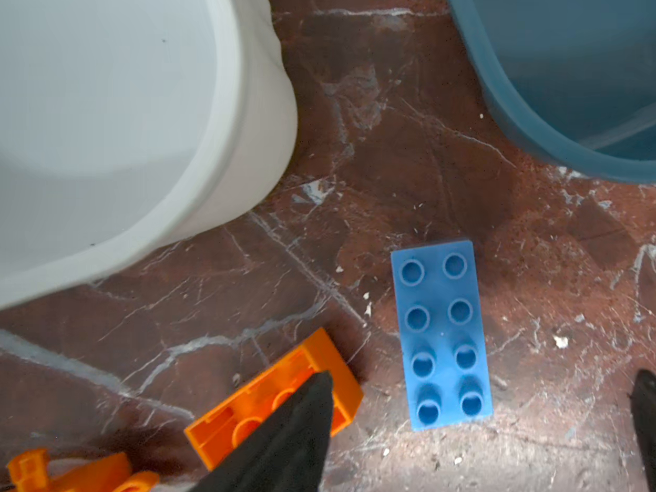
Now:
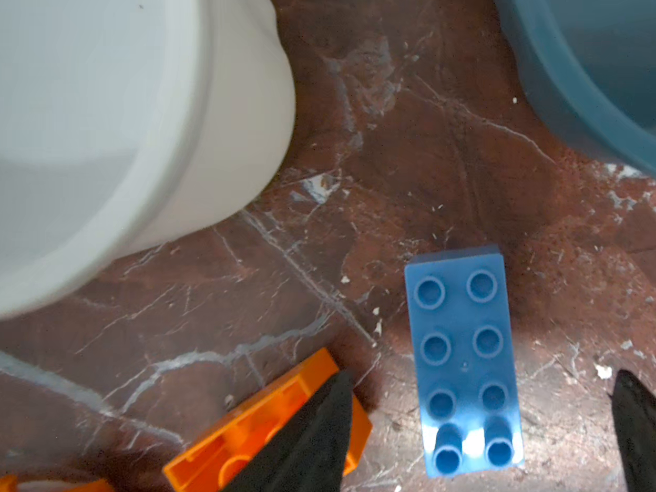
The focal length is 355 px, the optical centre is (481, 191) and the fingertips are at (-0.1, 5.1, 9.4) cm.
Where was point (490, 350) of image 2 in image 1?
[463, 318]
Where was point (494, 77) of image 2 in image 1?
[464, 97]
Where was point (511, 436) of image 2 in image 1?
[482, 391]
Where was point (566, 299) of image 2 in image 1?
[528, 281]
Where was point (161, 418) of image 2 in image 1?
[174, 397]
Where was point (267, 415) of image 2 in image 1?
[272, 387]
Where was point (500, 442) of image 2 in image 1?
[472, 396]
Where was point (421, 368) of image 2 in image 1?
[406, 336]
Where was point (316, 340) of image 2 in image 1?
[314, 323]
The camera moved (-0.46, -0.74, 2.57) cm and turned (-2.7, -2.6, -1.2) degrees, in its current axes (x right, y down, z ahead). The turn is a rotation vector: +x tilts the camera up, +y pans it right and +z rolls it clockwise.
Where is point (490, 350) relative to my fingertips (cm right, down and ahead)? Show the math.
In image 1: (463, 318)
Lens distortion: small
Corrected for the turn = (463, 318) rotated by (2.7, 2.6, 1.2) degrees = (477, 299)
Shift in y = 299 - 350 = -51 px
Pixels from centre = 299 - 191 = 108 px
Depth = (focal length * move down - pixels from centre * move ahead) / shift = (355 * (-0.74) - 108 * 2.57) / (-51) = (-262.7 - 277.56) / (-51) = -540.26 / (-51) = 10.6 cm
Right of the camera ≈ 0.3 cm
Down from the camera ≈ 4.4 cm
Offset = (right, down, depth) - fingertips = (0.3, 4.4, 10.6) - (-0.1, 5.1, 9.4) = (0.4, -0.7, 1.2) cm
Is that point where the fingertips would close? maybe
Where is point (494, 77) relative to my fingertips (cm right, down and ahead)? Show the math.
In image 1: (464, 97)
Lens distortion: small
Corrected for the turn = (464, 97) rotated by (2.7, 2.6, 1.2) degrees = (482, 79)
Shift in x = 482 - 494 = -12 px
Pixels from centre = 482 - 481 = 1 px
Depth = (focal length * move right - pixels from centre * move ahead) / shift = (355 * (-0.46) - 1 * 2.57) / (-12) = (-163.3 - 2.57) / (-12) = -165.87 / (-12) = 13.8 cm
Right of the camera ≈ 0.5 cm
Down from the camera ≈ -4.2 cm
Offset = (right, down, depth) - fingertips = (0.5, -4.2, 13.8) - (-0.1, 5.1, 9.4) = (0.6, -9.3, 4.4) cm
Is that point where the fingertips would close? no
